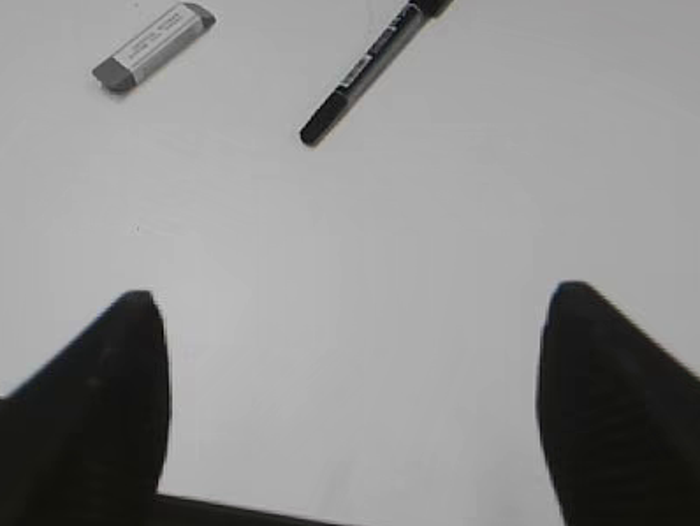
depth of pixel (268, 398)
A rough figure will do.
About 34 cm
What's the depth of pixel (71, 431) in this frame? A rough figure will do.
About 9 cm
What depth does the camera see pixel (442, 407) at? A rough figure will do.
About 34 cm
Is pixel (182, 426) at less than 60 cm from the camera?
Yes
